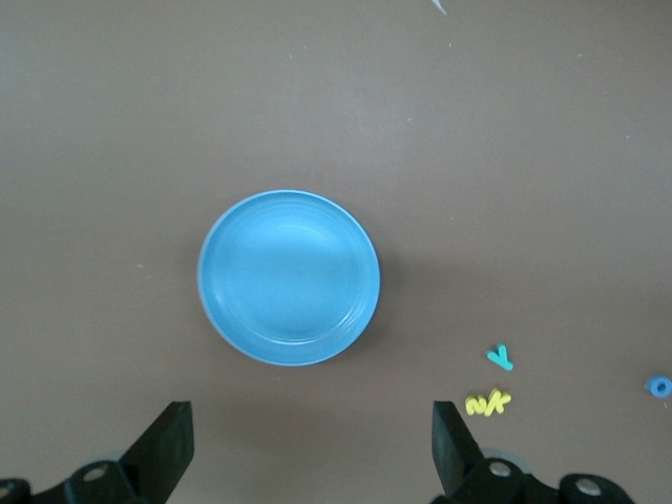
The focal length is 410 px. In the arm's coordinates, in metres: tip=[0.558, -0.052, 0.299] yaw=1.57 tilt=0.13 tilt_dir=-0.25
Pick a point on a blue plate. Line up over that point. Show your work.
Blue plate: pixel (290, 273)
Where the gripper would land: (338, 255)
Error right in the image ~ -0.055 m
Error up in the image ~ -0.020 m
Image right, in the arm's axes = (cos(yaw), sin(yaw)) = (cos(1.57), sin(1.57)) = (0.001, 1.000)
Image up, in the arm's axes = (-sin(yaw), cos(yaw)) = (-1.000, 0.001)
Move = error right * image right + error up * image up = -0.055 * (0.001, 1.000) + (-0.020) * (-1.000, 0.001) = (0.020, -0.055) m
New position = tip + move = (0.558, -0.052) + (0.020, -0.055) = (0.578, -0.107) m
Distance to move = sqrt(0.020**2 + (-0.055)**2) = 0.059 m
Lined up already (within 0.02 m)? 0.059 >= 0.02, so no
